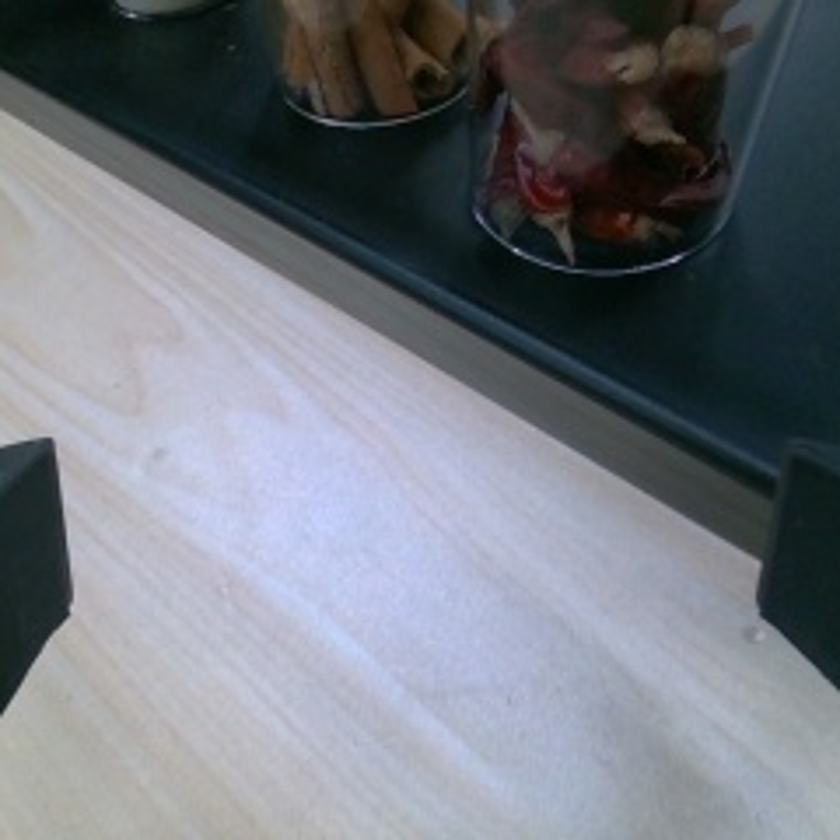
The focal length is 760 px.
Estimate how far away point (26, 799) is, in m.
0.14
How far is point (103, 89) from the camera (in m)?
0.25
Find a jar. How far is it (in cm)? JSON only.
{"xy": [621, 82], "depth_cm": 14.4}
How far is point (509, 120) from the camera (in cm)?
16.3
